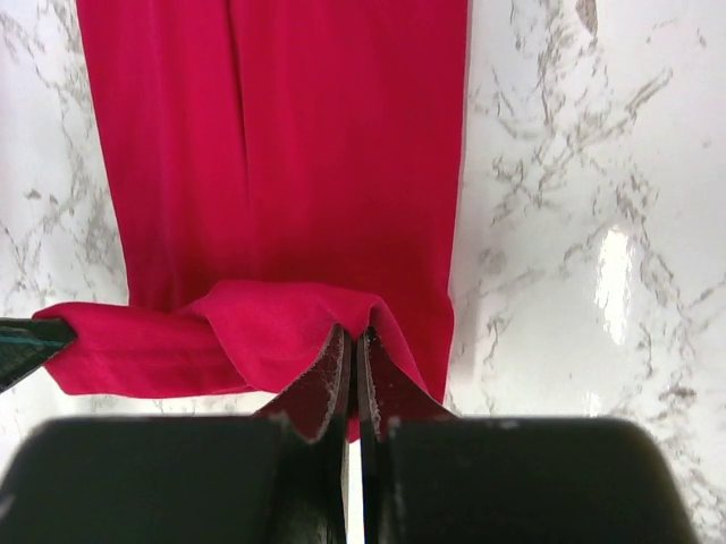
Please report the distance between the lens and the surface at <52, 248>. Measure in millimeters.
Approx. 322 mm.
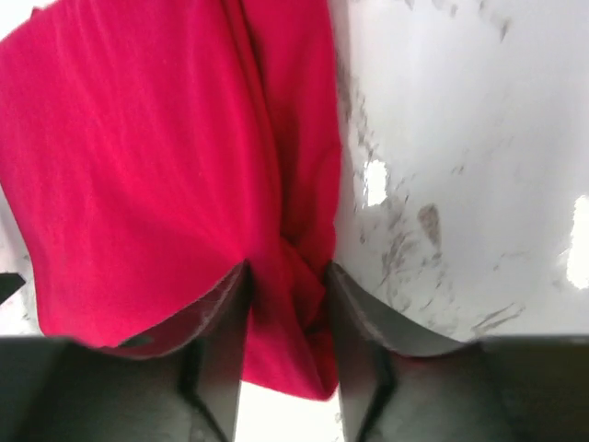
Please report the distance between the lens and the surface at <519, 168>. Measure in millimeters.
Approx. 108 mm.
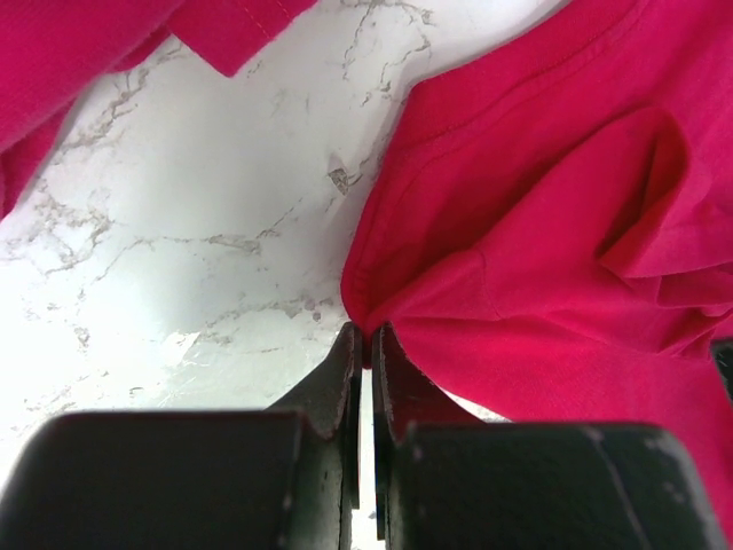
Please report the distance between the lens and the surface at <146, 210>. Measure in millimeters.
Approx. 122 mm.
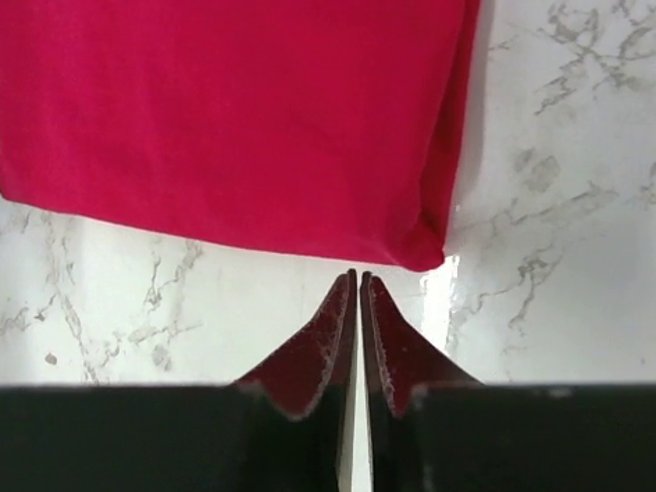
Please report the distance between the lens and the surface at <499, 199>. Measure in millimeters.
Approx. 164 mm.
